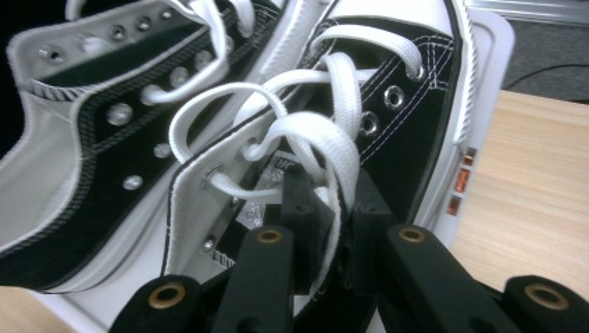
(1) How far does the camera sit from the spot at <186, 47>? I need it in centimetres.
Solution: 14.3
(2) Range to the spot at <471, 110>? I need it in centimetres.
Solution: 14.2
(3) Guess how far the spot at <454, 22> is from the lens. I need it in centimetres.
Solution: 14.2
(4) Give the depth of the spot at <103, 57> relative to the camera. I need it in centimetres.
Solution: 14.7
